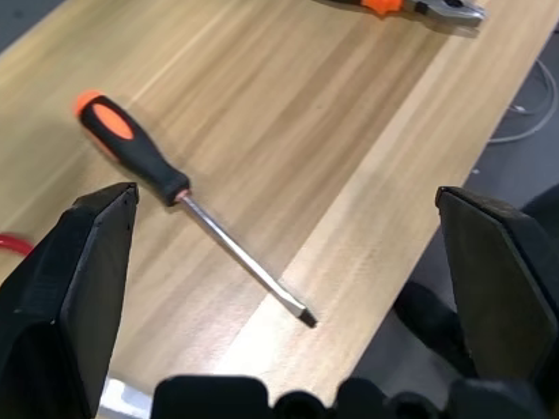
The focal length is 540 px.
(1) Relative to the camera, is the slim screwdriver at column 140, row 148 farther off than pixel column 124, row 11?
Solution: No.
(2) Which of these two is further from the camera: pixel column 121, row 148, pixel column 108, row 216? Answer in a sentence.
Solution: Ranking pixel column 121, row 148 and pixel column 108, row 216 by depth, the farther comes out as pixel column 121, row 148.
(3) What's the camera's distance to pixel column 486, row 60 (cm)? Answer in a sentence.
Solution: The distance from the camera to pixel column 486, row 60 is 33.6 cm.
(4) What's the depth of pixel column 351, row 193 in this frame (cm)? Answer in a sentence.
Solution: Relative to the camera, pixel column 351, row 193 sits at a depth of 29.3 cm.
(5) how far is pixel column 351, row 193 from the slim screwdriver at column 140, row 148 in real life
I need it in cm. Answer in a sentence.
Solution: In the real scene, the slim screwdriver at column 140, row 148 and pixel column 351, row 193 are separated by 11.8 cm, point to point.
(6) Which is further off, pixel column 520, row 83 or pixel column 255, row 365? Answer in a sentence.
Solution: Between pixel column 520, row 83 and pixel column 255, row 365, the more distant from the lens is pixel column 520, row 83.
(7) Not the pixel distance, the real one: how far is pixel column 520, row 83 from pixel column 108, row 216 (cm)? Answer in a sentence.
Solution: distance from pixel column 520, row 83 to pixel column 108, row 216 is roughly 29.9 cm
